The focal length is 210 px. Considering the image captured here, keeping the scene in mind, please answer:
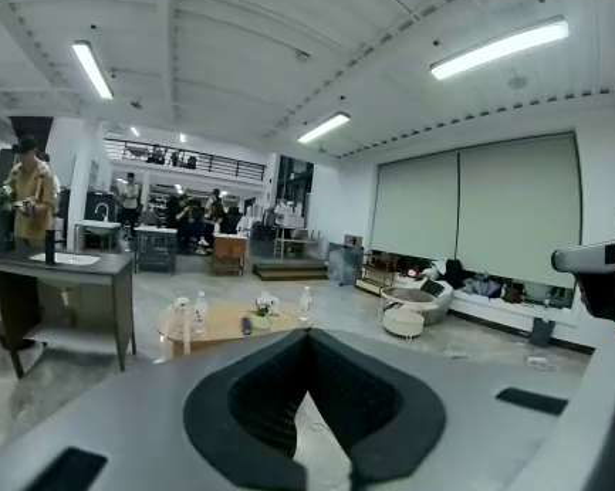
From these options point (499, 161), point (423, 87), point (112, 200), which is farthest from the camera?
point (112, 200)

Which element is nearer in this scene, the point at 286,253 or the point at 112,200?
the point at 112,200

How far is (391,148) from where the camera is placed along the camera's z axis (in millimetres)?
3765

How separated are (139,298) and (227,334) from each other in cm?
199.1

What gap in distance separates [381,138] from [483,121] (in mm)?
1812

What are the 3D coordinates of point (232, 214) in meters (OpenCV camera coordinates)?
(-1.729, -0.688, 4.703)

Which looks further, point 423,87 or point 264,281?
point 264,281

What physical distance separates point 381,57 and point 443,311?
2.993 meters

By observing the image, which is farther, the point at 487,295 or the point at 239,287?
the point at 239,287

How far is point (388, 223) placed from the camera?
13.582ft

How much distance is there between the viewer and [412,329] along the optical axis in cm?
209.2

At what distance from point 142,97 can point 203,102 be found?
1.026 metres

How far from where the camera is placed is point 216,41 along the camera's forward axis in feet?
4.972

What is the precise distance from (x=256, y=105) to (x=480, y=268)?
4.237 metres

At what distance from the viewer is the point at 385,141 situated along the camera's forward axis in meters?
3.761

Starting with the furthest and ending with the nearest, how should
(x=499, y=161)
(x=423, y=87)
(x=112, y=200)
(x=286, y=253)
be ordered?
(x=286, y=253) > (x=112, y=200) > (x=499, y=161) > (x=423, y=87)

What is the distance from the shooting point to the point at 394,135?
3.433 meters

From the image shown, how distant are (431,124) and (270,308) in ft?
11.581

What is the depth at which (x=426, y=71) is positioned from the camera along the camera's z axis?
1702 mm

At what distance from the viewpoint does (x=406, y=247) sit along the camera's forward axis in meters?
3.805

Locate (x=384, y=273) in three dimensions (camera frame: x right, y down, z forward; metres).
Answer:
(1.394, 0.517, 3.781)

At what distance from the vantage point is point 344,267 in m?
4.179

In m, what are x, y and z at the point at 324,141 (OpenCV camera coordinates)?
(0.361, -2.167, 4.118)
